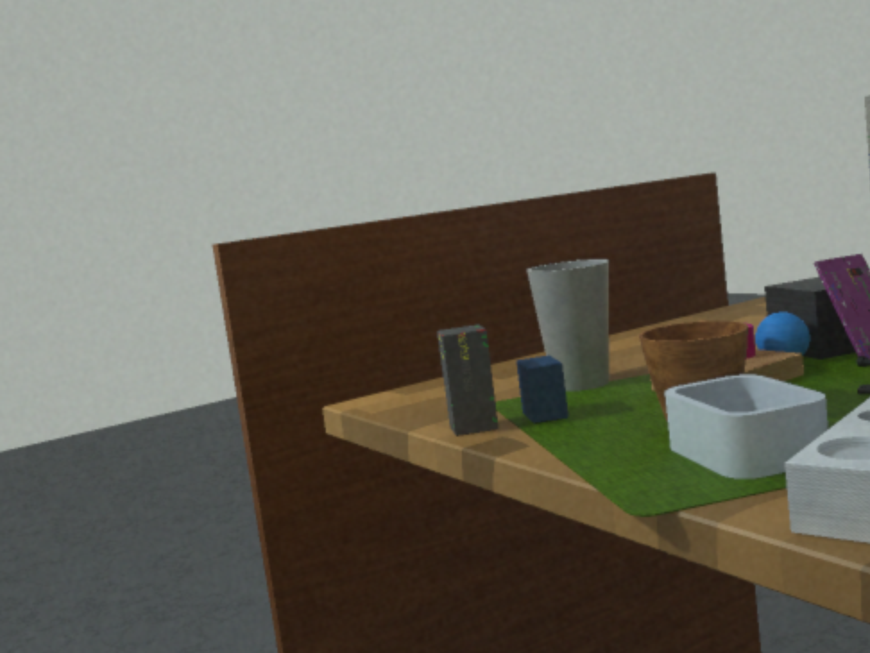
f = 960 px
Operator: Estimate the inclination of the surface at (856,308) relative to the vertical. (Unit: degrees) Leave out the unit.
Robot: 33
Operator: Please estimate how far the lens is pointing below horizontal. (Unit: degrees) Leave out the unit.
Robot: 8
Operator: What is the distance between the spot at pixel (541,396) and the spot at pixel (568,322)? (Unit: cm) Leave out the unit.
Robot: 10.9
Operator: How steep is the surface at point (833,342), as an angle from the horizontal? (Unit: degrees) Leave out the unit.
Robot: 90
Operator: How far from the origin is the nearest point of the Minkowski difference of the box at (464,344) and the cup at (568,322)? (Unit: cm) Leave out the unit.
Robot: 9.4
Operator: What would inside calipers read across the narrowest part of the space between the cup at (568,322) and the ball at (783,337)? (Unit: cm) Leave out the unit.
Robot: 13.2
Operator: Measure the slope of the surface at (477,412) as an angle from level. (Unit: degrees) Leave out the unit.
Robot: 90
